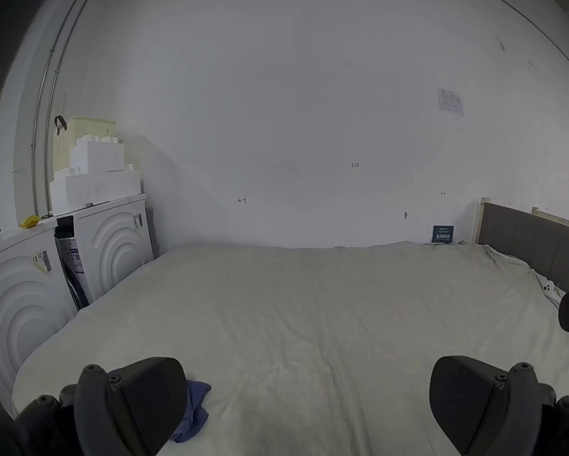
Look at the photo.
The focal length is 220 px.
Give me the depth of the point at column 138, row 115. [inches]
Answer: I'd estimate 47.2 in.
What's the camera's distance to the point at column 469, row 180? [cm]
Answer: 114.7 cm, roughly.
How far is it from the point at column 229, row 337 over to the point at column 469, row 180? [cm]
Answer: I get 165.5 cm.
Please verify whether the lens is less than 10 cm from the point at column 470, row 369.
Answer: Yes.
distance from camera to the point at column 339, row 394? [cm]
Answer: It's 33.2 cm away.
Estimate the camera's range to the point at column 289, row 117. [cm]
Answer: Roughly 116.6 cm from the viewpoint.
